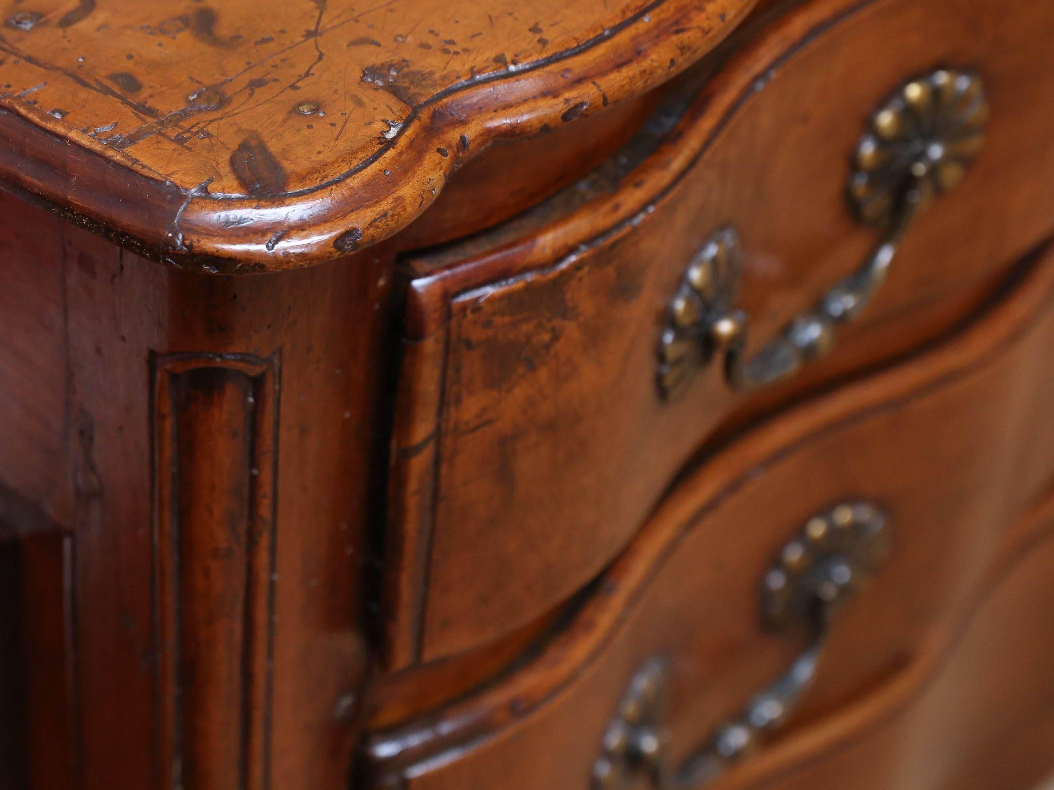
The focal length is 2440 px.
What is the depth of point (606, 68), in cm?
45.3
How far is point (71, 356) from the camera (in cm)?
47.0
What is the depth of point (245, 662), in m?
0.487
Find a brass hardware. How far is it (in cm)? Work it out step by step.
Location: (879, 202)
Edge pixels: (662, 397), (984, 90)
Span in pixels = sqrt((984 - 662)^2 + (397 - 90)^2) = 445 px
True span: about 10.5 cm
Distance = focal length * true span / span in pixels = 2440 * 10.5 / 445 = 57.6 cm
